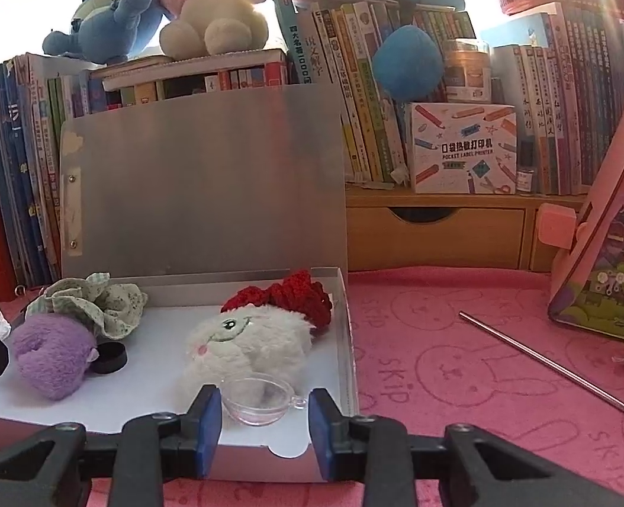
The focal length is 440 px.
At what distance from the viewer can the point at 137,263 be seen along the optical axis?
0.441 metres

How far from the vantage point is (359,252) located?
0.465 m

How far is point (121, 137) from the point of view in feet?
1.432

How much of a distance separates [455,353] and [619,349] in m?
0.162

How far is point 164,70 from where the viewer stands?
433 mm

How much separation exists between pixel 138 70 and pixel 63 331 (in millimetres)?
297

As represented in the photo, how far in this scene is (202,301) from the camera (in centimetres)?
41.7

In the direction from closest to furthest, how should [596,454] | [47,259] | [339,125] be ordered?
[596,454] → [339,125] → [47,259]

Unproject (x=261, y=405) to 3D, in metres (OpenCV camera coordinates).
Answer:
(-0.032, 0.097, 0.270)

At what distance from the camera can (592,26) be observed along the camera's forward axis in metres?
0.403

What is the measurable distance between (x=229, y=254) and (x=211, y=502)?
271mm

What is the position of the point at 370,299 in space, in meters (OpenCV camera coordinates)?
(0.058, 0.045, 0.427)

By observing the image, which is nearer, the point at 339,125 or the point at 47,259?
the point at 339,125

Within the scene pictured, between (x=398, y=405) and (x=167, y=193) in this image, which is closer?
(x=398, y=405)

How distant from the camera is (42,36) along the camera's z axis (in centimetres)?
58.7

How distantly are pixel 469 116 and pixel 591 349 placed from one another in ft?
0.841

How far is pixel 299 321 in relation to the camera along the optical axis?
0.965ft
